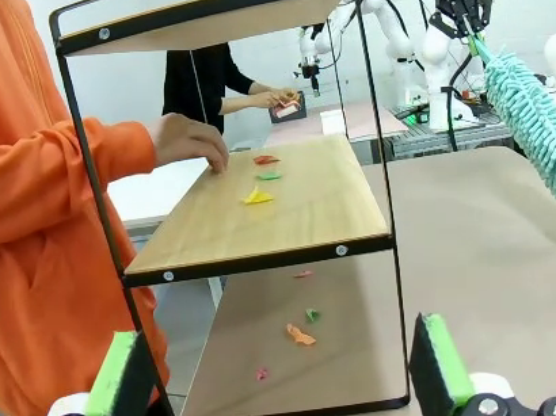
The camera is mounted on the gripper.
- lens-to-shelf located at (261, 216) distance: 0.422 meters
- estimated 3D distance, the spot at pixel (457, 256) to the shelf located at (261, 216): 0.329 meters
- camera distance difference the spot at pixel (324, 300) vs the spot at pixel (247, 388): 0.138 meters
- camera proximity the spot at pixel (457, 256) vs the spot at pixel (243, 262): The spot at pixel (243, 262)
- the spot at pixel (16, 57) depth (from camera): 0.518 meters
